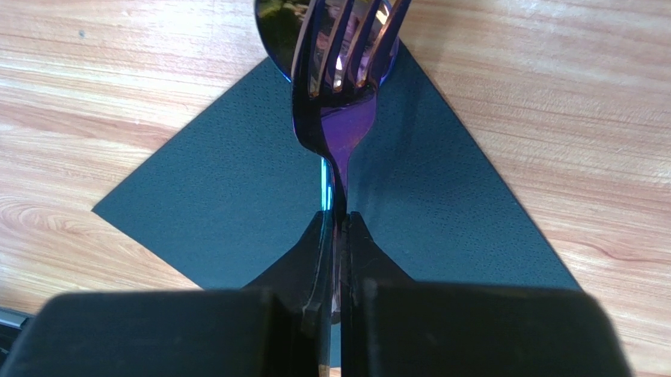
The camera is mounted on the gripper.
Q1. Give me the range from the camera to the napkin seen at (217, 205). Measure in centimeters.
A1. 19.2 centimeters.

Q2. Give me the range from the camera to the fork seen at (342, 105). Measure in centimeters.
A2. 11.1 centimeters.

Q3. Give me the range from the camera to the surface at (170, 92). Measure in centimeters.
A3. 15.0 centimeters.

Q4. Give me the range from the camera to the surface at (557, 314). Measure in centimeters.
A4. 3.3 centimeters.

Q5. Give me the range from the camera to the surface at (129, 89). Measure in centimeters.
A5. 15.4 centimeters.

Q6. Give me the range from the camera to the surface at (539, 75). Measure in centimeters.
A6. 11.3 centimeters.

